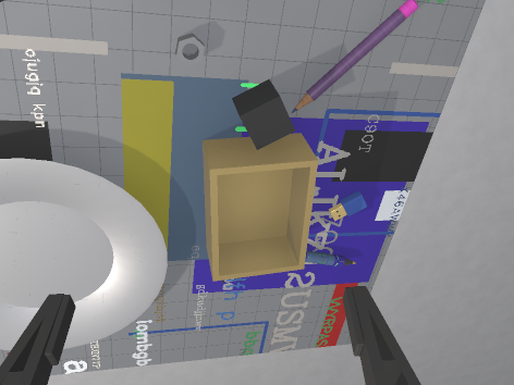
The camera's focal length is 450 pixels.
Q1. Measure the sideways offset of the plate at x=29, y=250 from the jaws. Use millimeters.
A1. 153 mm to the left

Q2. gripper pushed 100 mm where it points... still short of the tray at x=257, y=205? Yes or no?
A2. yes

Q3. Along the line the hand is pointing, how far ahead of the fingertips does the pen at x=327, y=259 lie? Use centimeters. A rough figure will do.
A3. 19 cm

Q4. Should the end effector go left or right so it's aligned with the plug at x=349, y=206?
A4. right

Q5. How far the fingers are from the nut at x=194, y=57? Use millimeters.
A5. 197 mm

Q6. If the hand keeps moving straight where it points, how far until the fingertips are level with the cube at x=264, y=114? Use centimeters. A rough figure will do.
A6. 18 cm

